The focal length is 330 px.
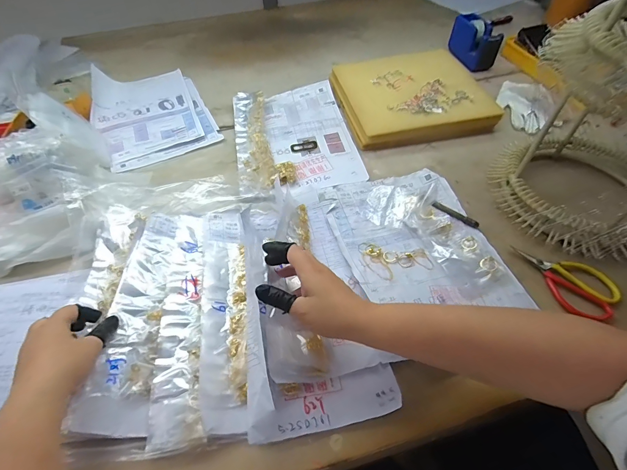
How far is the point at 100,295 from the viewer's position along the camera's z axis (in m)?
0.41

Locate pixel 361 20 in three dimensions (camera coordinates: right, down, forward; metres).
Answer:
(0.130, -0.586, 0.941)

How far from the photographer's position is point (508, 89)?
689 mm

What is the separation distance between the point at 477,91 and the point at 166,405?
71.3 centimetres

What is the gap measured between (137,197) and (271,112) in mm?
319

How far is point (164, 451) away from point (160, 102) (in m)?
0.68

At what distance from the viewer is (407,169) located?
23.18 inches

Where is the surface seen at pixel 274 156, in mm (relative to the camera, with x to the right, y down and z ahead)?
(-73, -142, 609)

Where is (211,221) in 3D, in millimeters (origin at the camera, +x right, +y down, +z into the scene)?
(-152, -19, 485)

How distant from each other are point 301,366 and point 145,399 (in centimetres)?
17.3

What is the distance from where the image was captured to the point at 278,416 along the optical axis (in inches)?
13.10

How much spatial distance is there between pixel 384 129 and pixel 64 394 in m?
0.56

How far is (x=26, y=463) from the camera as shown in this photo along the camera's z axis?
230 millimetres

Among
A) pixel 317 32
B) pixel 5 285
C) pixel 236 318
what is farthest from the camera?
pixel 317 32

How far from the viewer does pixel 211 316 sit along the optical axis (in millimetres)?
387

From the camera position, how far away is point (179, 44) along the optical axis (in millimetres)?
925

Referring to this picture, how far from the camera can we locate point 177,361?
36.5 centimetres

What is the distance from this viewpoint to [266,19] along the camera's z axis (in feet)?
3.38

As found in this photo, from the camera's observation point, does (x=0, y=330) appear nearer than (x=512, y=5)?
Yes

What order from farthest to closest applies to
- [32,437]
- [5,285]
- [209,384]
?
[5,285] → [209,384] → [32,437]

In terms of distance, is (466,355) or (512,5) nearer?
(466,355)

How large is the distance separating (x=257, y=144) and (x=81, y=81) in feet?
1.83

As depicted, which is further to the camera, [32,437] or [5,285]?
[5,285]
